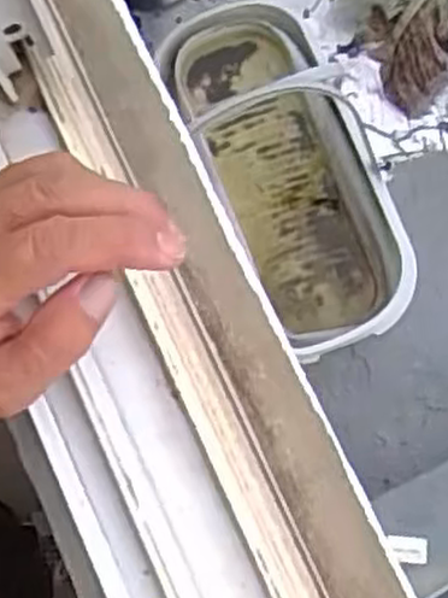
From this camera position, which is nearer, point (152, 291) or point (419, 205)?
point (152, 291)

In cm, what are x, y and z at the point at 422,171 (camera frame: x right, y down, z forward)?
(30.0, -19.2, 133.2)

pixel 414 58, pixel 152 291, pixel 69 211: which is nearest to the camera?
pixel 69 211

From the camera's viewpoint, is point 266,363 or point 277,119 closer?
point 266,363

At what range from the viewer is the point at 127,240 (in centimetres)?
30.5

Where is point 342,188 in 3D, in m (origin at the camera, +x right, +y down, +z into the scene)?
(0.172, -0.160, 1.278)

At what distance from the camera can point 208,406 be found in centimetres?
39.7

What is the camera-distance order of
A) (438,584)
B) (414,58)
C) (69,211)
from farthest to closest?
(414,58), (438,584), (69,211)

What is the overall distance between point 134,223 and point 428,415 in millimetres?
1025

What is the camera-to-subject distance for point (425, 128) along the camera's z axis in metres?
1.339

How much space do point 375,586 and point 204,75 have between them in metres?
1.006

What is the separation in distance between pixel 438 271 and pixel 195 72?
0.463 m

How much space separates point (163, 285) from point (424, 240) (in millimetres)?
946

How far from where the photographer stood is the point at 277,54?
4.317 feet

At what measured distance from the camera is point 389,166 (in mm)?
1315

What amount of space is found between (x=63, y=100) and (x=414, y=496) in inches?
31.66

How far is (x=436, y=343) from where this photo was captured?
128.2cm

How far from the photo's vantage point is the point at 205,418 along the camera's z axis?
15.44 inches

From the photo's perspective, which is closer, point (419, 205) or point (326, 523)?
point (326, 523)

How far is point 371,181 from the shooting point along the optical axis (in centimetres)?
120.0

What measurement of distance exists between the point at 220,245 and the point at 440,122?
0.973m

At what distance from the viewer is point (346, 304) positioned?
1.258 m

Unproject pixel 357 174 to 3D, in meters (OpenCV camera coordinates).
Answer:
(0.187, -0.175, 1.240)
